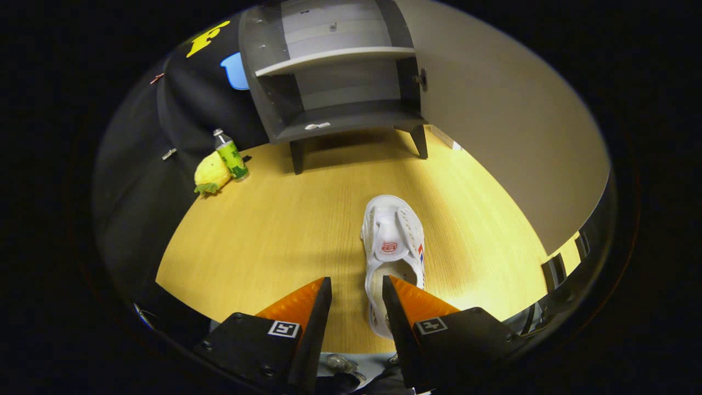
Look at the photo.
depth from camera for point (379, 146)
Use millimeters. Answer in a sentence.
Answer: Along the camera's viewing axis, point (379, 146) is 489 millimeters out.
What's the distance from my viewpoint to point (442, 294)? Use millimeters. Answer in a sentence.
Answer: From the viewpoint of this photo, point (442, 294) is 195 millimeters away.
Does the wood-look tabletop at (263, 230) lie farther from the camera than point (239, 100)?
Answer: No
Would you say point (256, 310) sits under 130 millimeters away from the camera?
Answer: No
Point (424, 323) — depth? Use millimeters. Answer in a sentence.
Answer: Seen from the camera, point (424, 323) lies at a depth of 64 millimeters.
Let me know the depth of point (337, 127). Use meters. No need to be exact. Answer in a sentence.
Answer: The distance between the lens and point (337, 127) is 0.34 meters.
